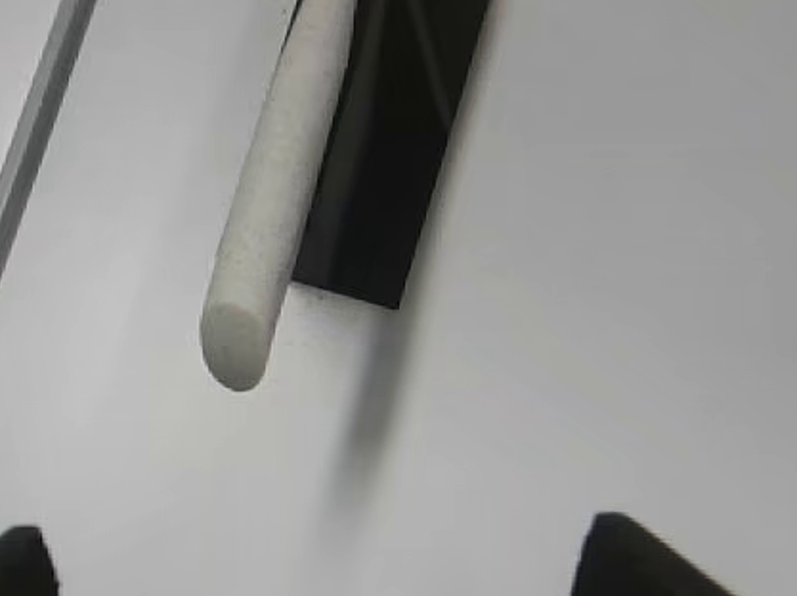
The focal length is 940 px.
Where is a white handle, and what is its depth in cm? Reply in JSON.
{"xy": [266, 226], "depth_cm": 23.8}
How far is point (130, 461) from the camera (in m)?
0.38
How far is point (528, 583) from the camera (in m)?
0.37
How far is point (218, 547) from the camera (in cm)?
37.7
